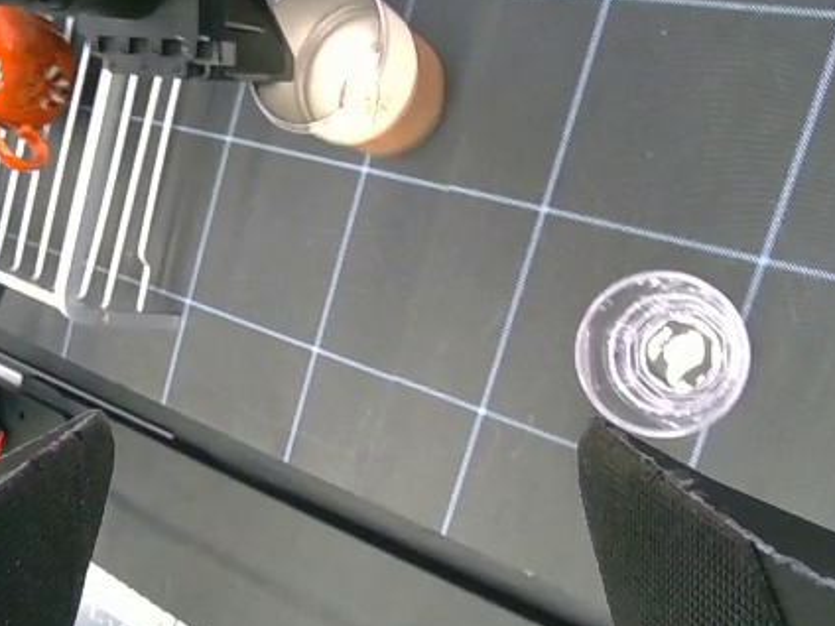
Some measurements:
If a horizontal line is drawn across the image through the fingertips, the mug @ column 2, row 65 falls above it.
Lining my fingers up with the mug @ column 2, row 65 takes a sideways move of 21cm left.
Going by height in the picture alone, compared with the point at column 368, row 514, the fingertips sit higher.
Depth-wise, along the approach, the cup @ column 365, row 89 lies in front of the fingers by 24cm.
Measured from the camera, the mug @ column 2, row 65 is 46cm away.
